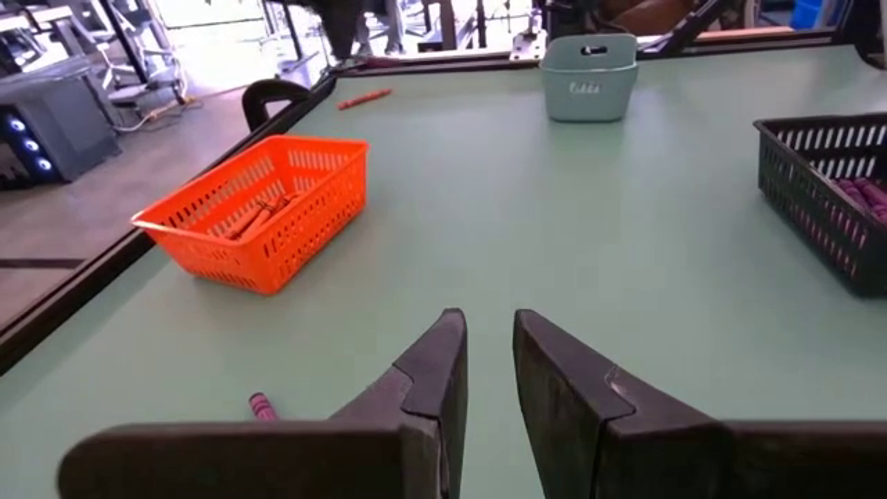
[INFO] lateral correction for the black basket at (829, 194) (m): right 0.23
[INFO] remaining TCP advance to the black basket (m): 0.18
